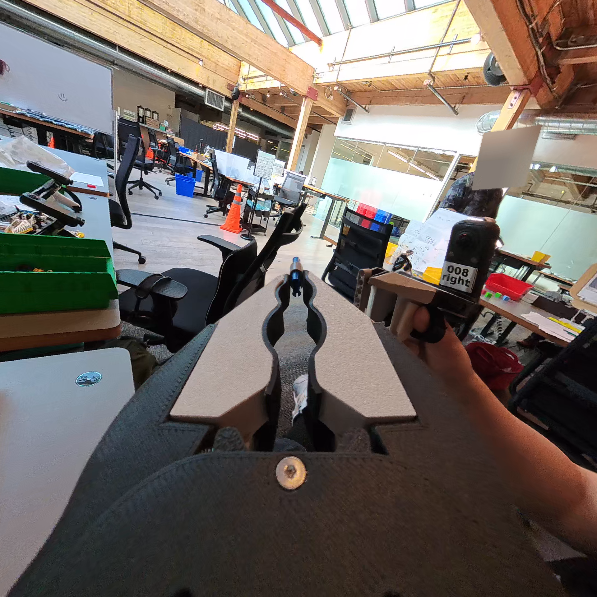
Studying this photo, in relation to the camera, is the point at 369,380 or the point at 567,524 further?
the point at 567,524

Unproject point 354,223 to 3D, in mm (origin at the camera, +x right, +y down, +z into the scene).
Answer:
(403, -548, 1819)

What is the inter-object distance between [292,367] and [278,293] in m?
1.62

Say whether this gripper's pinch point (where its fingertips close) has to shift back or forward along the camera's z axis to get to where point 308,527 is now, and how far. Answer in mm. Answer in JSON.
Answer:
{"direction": "back", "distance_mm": 110}

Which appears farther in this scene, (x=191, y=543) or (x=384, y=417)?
(x=384, y=417)

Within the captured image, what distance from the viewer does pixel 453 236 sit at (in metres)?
0.29

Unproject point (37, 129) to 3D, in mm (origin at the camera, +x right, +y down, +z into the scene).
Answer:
(-2752, -1787, 2644)

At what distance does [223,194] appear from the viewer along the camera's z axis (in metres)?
4.25

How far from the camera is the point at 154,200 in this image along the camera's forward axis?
4.32 m

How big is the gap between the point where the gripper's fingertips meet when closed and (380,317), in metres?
0.14

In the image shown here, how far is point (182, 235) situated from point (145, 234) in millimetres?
460

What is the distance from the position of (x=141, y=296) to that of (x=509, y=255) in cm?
346.1

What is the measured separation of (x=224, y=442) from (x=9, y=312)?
28.92 inches

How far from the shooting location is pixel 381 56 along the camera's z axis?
463.0cm

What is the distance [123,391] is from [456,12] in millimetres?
6168

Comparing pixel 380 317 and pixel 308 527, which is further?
pixel 380 317

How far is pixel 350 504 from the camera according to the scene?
1.81 inches

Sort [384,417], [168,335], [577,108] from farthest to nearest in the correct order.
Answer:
[577,108], [168,335], [384,417]

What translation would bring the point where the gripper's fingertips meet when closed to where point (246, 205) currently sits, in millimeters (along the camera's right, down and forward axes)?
(-850, -1512, 3940)

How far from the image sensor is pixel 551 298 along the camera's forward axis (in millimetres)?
2495

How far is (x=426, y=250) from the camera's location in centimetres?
218.5

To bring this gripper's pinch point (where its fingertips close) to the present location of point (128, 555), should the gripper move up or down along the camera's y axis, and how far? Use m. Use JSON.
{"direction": "down", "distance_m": 0.056}

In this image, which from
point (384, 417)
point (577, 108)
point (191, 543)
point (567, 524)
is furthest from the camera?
point (577, 108)

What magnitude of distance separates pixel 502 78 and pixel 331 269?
3.63 meters

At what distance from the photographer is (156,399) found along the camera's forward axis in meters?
0.07

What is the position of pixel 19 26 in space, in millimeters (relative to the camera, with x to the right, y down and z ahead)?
(-4726, -4615, 4246)

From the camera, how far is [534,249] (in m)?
4.17
